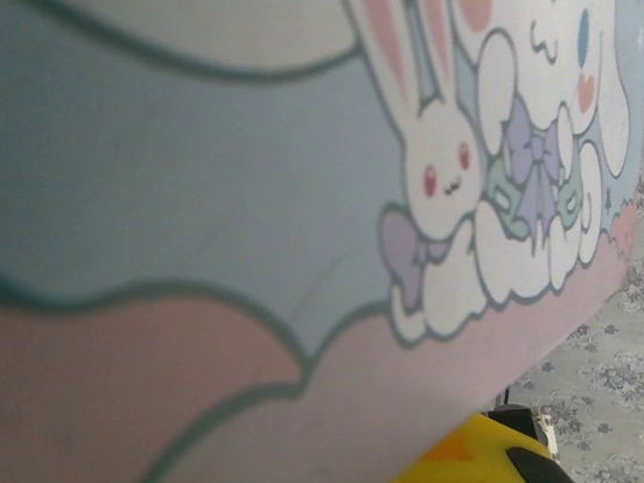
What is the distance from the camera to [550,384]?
57.9 centimetres

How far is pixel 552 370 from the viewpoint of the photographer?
0.581m

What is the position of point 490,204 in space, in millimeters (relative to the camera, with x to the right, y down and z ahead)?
(25, -5, 68)

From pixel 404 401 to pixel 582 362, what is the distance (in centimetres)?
60.8

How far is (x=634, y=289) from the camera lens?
55.6 cm

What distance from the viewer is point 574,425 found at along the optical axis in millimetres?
561

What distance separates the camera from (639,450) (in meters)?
0.528

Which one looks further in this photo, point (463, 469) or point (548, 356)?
point (548, 356)

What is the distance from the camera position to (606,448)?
0.543m

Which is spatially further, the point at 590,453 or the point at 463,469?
the point at 590,453

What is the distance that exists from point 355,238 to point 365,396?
19mm

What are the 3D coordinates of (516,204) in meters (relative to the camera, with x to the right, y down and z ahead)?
(0.031, -0.006, 0.073)

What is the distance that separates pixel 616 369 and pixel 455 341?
1.984 feet

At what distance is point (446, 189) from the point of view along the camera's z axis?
6.1 centimetres

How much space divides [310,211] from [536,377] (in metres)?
0.630

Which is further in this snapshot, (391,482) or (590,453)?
(590,453)

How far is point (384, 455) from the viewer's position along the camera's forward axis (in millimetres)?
59

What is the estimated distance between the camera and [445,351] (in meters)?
0.064

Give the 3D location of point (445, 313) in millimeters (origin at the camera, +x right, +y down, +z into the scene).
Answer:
(17, 10, 63)

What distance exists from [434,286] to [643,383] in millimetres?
617
